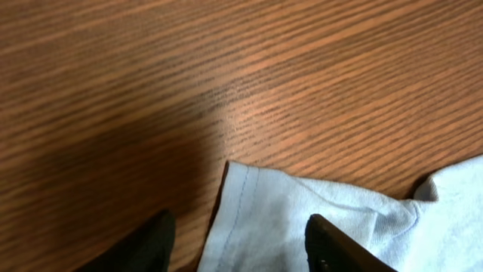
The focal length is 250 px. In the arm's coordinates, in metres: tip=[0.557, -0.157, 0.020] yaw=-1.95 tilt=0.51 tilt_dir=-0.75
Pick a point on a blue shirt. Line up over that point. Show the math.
Blue shirt: pixel (263, 211)
Going straight down, the gripper lands at: (232, 208)
Gap right in the image ≈ 0.016 m
Gap up in the image ≈ -0.002 m
Image right, in the arm's axes = (cos(yaw), sin(yaw)) = (cos(-1.95), sin(-1.95)) = (-0.370, -0.929)
Image up, in the arm's axes = (-sin(yaw), cos(yaw)) = (0.929, -0.370)
Move = gap right · image right + gap up · image up = 0.016 · (-0.370, -0.929) + (-0.002) · (0.929, -0.370) = (-0.008, -0.014) m
Goal = tip + move = (0.557, -0.157) + (-0.008, -0.014) = (0.549, -0.171) m
Distance to move = √((-0.008)² + (-0.014)²) = 0.016 m
Lined up before the move (within 0.02 m)? 0.016 < 0.02, so yes
